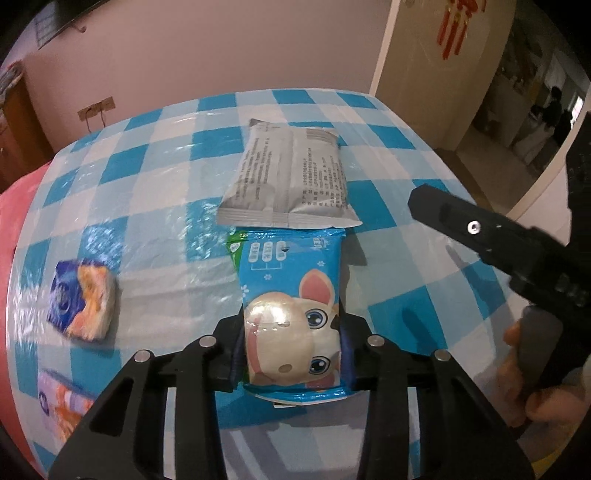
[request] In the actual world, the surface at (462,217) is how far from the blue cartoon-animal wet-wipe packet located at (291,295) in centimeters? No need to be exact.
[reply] 8cm.
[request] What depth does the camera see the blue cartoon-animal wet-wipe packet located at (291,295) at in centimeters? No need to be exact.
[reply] 10cm.
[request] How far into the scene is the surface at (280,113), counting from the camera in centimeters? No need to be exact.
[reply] 26cm.
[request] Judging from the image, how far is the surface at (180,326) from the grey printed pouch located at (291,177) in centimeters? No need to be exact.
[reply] 13cm.
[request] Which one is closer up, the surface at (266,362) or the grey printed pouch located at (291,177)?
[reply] The surface at (266,362).
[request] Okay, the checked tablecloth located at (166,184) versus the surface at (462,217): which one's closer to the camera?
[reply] The surface at (462,217).
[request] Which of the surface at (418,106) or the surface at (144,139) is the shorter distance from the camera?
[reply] The surface at (144,139).
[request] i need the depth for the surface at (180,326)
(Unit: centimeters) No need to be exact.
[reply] 12cm.
